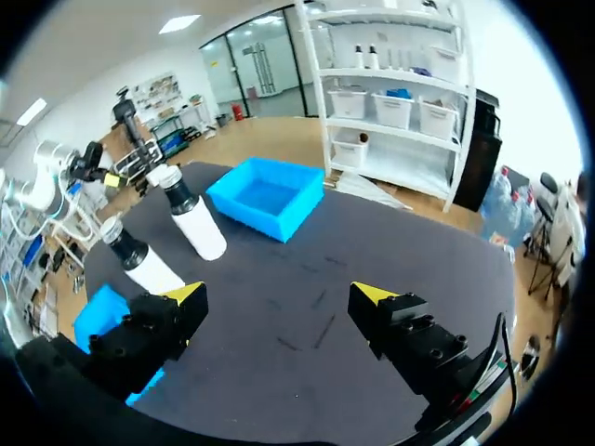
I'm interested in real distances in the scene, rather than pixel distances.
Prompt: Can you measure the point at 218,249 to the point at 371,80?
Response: 1.80 m

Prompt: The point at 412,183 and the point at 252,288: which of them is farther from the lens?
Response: the point at 412,183

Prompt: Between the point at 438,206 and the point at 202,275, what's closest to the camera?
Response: the point at 202,275

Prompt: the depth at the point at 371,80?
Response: 1.30 m

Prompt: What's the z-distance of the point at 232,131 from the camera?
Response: 3.58 m

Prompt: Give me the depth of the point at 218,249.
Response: 0.37 m

